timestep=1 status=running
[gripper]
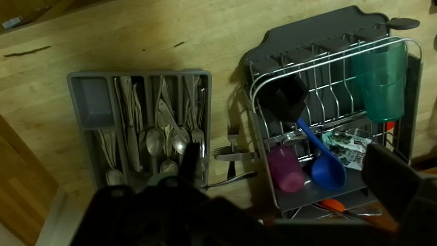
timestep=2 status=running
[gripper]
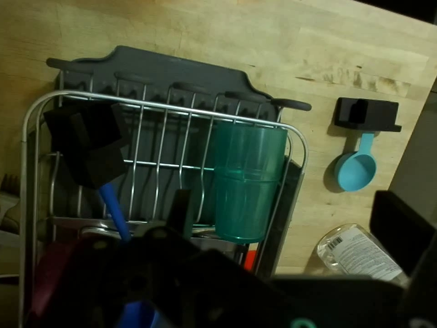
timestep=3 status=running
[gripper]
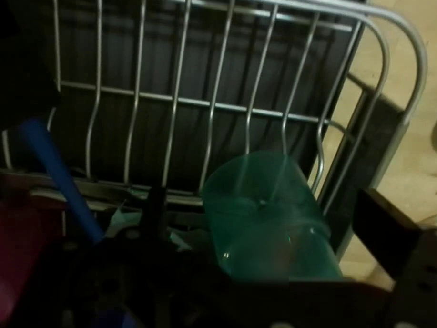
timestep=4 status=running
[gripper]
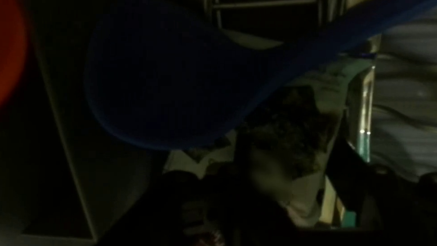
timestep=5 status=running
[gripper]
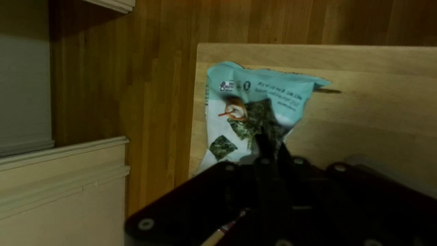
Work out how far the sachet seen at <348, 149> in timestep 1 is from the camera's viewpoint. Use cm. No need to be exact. 64 cm
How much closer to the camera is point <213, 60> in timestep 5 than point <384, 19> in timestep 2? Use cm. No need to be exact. 21 cm
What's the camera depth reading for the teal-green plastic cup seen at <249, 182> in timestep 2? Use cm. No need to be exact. 38 cm
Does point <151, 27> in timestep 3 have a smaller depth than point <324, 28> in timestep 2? yes
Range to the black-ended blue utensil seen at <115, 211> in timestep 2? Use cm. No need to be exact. 39 cm
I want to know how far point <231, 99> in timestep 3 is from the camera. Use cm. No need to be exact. 30 cm
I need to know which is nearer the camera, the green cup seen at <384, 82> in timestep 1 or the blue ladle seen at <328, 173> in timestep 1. the green cup
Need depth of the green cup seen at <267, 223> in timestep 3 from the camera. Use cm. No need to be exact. 24 cm
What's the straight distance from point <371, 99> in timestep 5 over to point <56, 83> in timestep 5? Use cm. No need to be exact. 251 cm
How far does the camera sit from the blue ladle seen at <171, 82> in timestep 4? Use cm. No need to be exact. 15 cm
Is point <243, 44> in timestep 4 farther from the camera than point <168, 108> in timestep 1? no
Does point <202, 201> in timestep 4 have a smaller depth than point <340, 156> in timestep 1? yes
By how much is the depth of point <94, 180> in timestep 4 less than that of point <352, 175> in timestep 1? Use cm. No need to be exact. 54 cm
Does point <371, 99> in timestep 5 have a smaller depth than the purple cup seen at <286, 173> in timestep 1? yes
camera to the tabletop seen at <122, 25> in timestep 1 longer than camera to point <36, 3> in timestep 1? no
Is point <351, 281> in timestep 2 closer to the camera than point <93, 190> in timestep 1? yes
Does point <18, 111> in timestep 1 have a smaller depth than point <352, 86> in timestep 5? no
